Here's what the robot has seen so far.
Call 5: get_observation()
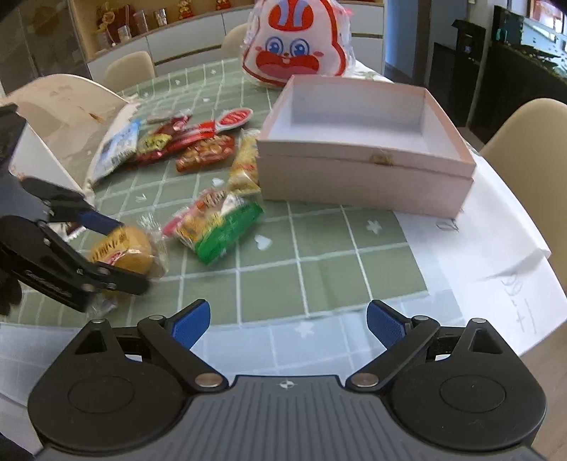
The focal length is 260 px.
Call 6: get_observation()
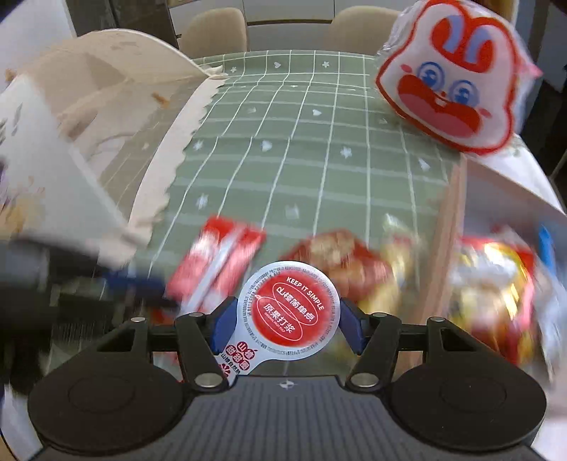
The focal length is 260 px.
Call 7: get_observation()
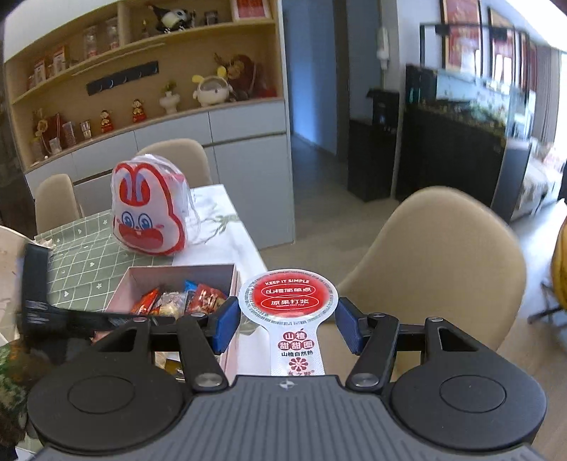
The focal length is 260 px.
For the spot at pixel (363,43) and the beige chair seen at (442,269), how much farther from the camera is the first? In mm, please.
1677 millimetres
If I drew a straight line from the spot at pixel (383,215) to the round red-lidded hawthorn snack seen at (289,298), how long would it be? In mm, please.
2133 millimetres
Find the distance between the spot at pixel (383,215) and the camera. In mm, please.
2098 millimetres
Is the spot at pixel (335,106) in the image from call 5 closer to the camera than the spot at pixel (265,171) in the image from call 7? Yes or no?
Yes
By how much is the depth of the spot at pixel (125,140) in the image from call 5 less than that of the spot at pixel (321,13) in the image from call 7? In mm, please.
1839 millimetres
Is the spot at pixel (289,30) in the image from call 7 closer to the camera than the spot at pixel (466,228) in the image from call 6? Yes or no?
No
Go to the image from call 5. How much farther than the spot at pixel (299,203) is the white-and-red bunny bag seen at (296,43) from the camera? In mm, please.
115 millimetres
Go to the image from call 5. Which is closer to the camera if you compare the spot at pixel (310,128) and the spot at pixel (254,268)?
The spot at pixel (254,268)
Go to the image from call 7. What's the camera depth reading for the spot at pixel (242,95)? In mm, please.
1348 millimetres
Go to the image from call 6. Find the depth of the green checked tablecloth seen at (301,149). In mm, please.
314 millimetres
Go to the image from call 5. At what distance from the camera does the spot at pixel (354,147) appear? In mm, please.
200 millimetres
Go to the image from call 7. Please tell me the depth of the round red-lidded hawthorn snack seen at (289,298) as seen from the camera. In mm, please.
135 millimetres
